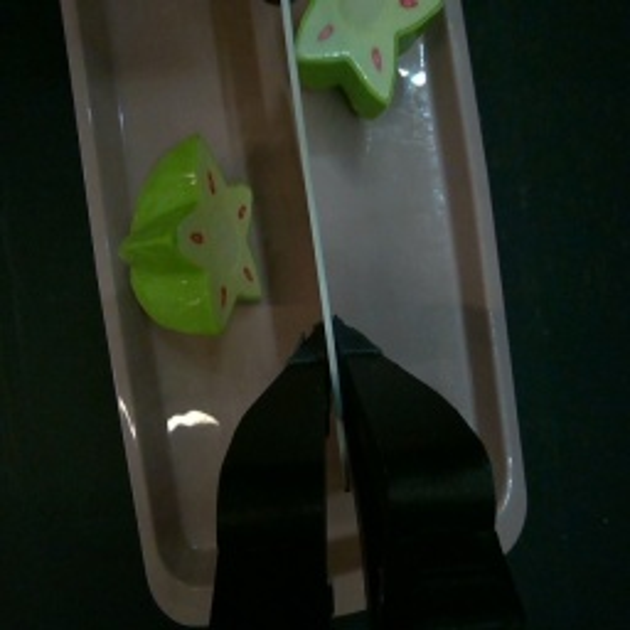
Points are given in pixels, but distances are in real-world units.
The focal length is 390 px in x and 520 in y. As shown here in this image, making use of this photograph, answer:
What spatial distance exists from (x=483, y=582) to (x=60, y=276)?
0.573 ft

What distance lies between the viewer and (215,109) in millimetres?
161

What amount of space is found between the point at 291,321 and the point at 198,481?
0.204 ft

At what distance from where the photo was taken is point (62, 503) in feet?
0.532

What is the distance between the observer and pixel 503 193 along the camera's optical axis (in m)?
0.163

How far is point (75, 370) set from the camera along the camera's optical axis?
162 millimetres

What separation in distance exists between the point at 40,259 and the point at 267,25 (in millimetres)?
121

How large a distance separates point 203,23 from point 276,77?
36 millimetres

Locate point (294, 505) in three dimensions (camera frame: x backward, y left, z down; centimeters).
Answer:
(-7.1, 0.4, 2.7)

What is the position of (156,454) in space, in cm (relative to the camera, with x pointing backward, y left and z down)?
(-15.1, 6.3, 4.1)

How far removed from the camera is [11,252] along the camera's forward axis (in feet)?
0.537

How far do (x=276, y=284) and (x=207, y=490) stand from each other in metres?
0.070

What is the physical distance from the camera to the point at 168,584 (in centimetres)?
14.3

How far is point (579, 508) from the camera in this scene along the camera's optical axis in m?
0.161

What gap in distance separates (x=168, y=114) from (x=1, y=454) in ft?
0.425

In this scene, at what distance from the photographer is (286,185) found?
161 millimetres

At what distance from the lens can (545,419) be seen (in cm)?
16.2

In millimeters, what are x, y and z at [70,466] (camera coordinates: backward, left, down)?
(-162, 105, 49)
